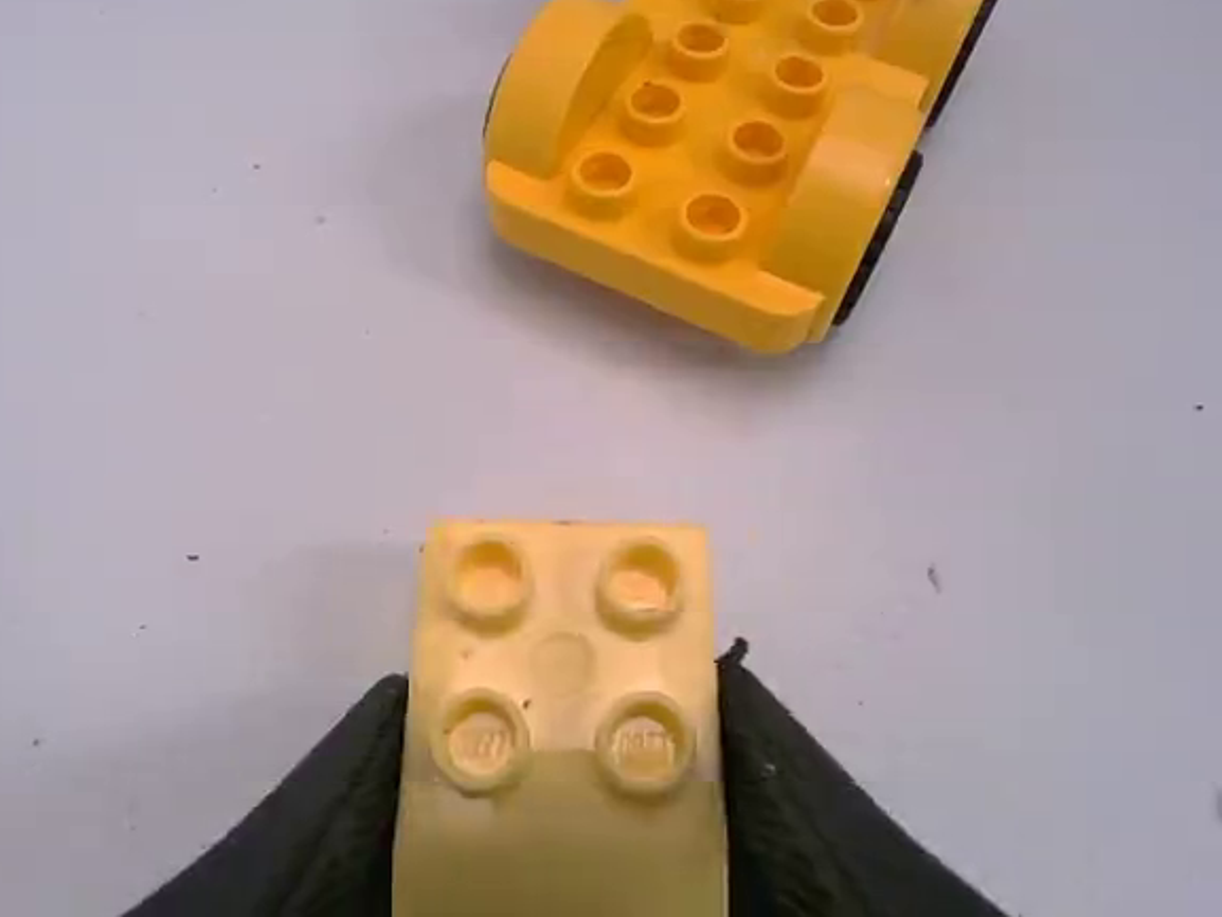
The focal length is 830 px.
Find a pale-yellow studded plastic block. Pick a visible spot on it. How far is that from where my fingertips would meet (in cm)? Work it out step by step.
Where the fingertips would meet: pixel (566, 716), depth ~ 9.5 cm
Pale-yellow studded plastic block: pixel (560, 795), depth ~ 8.1 cm
Ahead = object depth - fingertip depth = 8.1 - 9.5 = -1.4 cm
Right of the fingertips ~ -0.1 cm
Down from the fingertips ~ 0.3 cm
Distance = sqrt(ahead**2 + right**2 + down**2) = sqrt((-1.4)**2 + (-0.1)**2 + 0.3**2) = 1.4 cm
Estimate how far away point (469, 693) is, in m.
0.084
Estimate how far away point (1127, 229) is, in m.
0.140
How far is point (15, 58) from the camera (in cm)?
15.8
